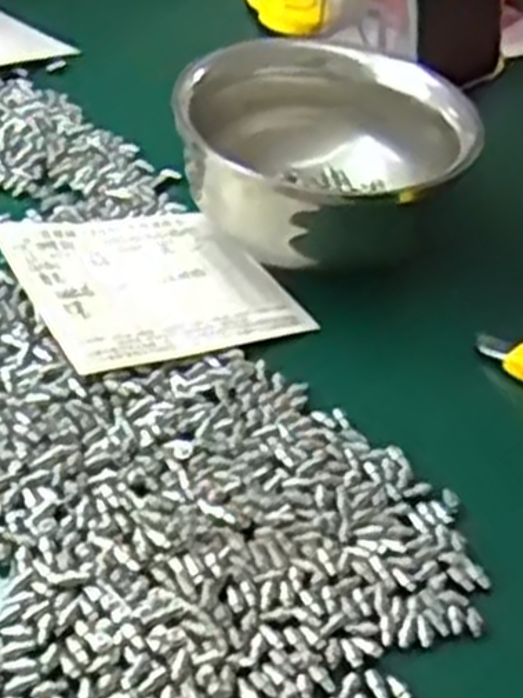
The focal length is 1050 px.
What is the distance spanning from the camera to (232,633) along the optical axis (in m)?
0.314

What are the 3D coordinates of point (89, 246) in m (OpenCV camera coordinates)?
(-0.072, -0.043, 0.440)

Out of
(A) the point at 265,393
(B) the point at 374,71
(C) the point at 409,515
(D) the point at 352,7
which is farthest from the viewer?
(D) the point at 352,7

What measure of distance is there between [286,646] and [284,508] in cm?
5.3

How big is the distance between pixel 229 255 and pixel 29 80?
0.178 m

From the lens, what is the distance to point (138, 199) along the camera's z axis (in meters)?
0.483

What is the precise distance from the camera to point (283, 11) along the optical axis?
24.77 inches

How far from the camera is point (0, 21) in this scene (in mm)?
612

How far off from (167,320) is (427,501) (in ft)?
0.410

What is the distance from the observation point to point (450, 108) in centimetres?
46.1

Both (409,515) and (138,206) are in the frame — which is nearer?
(409,515)

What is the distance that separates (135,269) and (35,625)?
17.1 cm

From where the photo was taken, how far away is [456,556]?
1.136 ft

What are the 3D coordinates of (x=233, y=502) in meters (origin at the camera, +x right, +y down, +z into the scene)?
(-0.009, 0.052, 0.352)

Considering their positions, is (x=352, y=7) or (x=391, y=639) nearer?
(x=391, y=639)

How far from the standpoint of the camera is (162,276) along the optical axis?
0.435 metres

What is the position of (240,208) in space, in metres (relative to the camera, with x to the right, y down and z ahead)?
(-0.008, -0.055, 0.419)

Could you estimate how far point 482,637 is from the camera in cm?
32.5

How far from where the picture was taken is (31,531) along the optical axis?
33.5 centimetres

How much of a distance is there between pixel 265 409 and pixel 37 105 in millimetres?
228

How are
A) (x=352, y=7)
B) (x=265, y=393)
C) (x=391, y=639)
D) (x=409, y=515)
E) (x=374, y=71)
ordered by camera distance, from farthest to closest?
1. (x=352, y=7)
2. (x=374, y=71)
3. (x=265, y=393)
4. (x=409, y=515)
5. (x=391, y=639)

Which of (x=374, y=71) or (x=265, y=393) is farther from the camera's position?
(x=374, y=71)

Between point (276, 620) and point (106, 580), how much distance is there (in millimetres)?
54
